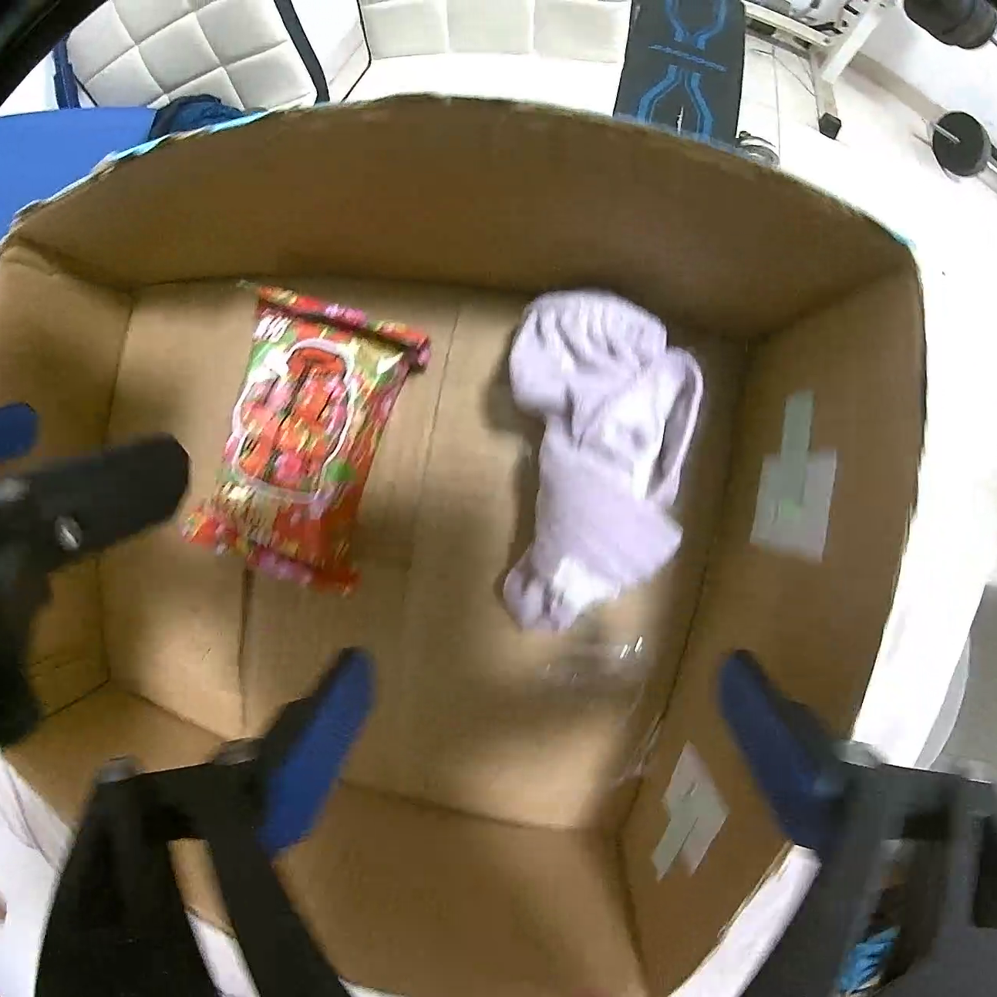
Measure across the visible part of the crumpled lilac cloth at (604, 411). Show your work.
Actual size ≈ 9.9 cm
Edges: (600, 603), (608, 293)
Size in pixels = √((608 - 600)² + (603 - 293)²) = 310 px
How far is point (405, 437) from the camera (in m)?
0.183
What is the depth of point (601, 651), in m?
0.193
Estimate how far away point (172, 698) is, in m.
0.192
